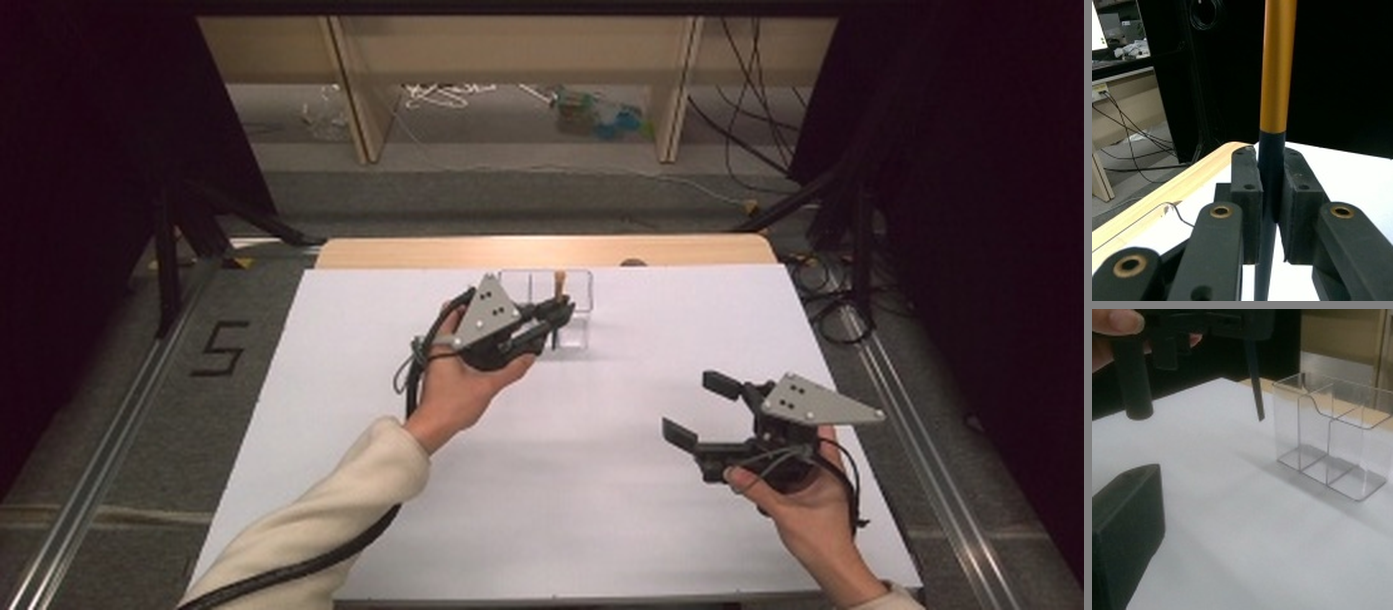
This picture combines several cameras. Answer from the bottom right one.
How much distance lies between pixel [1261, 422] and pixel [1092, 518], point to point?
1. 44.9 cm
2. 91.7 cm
1
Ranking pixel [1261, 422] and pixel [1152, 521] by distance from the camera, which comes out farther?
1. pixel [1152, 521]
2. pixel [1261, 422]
2
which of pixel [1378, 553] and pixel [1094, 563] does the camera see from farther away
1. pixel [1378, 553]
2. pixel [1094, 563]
1
